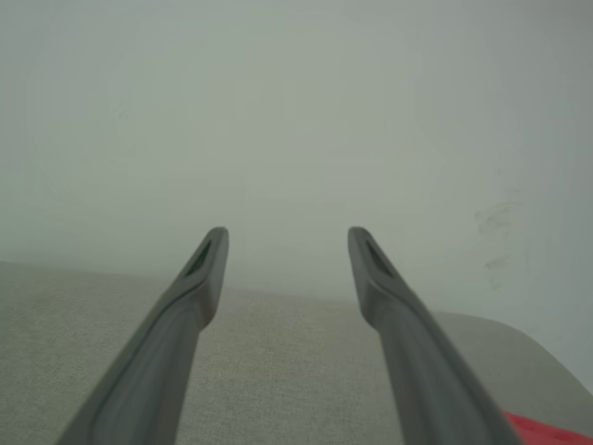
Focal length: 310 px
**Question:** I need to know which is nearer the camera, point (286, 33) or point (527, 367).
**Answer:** point (527, 367)

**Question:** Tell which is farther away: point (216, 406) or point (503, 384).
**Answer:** point (503, 384)

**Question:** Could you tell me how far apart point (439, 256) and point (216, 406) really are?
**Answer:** 495 mm

